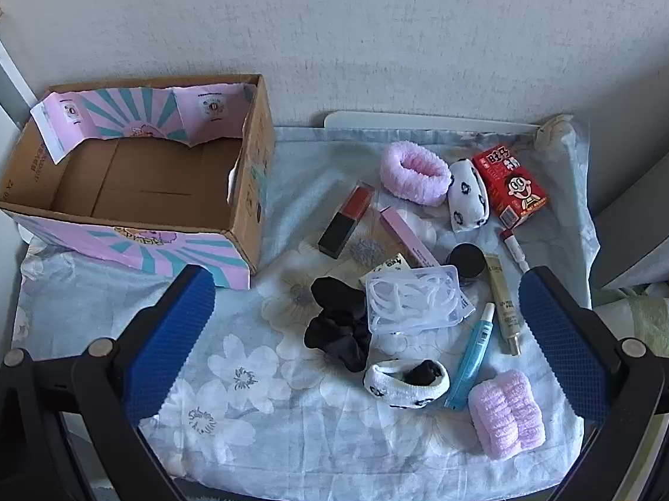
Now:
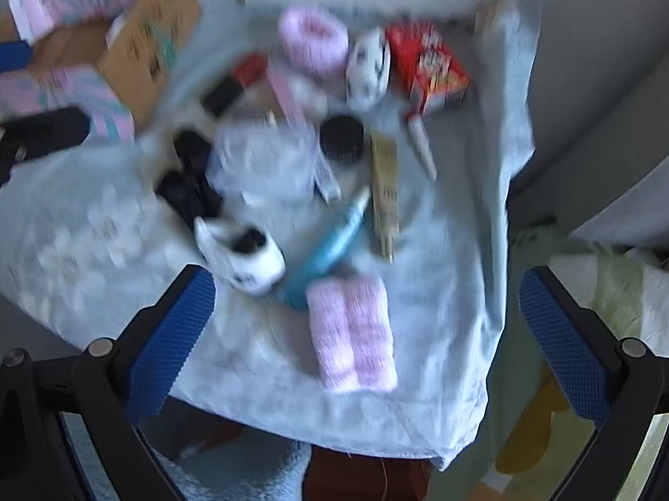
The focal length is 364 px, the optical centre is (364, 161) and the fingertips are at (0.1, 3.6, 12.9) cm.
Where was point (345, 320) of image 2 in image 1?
[508, 408]
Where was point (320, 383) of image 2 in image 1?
[488, 457]
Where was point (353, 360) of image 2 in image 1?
[518, 433]
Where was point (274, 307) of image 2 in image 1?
[440, 414]
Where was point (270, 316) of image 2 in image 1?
[438, 421]
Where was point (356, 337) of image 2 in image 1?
[519, 417]
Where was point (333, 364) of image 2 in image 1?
[506, 441]
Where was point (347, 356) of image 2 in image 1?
[514, 432]
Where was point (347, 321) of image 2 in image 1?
[510, 409]
